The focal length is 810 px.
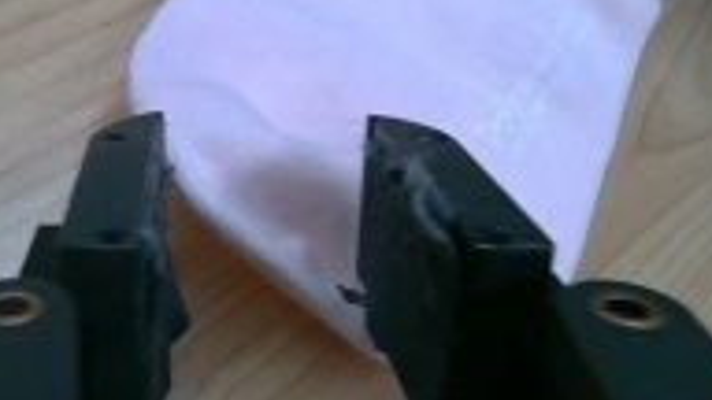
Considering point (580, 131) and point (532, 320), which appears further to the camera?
point (580, 131)

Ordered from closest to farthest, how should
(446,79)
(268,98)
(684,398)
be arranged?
(684,398) → (268,98) → (446,79)

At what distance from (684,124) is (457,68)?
57mm

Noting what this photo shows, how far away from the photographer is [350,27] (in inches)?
6.03

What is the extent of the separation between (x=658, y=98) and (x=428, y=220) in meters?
0.125

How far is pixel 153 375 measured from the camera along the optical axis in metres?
0.078

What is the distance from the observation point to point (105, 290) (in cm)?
7.2

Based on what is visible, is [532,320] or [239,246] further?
[239,246]

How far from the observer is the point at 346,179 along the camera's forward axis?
0.114 meters

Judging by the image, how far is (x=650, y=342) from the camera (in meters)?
0.072

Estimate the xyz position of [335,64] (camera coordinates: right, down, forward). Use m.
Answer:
(-0.004, -0.024, 0.143)

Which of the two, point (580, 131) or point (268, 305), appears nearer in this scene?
point (268, 305)

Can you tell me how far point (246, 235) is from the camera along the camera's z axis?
0.331ft

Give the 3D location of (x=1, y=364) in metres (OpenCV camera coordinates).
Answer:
(-0.028, 0.013, 0.061)

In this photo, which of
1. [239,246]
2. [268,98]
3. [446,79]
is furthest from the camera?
[446,79]

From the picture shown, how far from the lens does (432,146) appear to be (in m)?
0.094

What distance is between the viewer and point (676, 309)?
76mm

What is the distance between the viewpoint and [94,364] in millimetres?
73

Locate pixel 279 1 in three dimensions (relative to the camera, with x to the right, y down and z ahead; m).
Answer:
(-0.014, -0.036, 0.147)

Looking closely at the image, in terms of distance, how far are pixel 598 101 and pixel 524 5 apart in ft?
0.087

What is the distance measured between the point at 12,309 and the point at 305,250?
0.045m
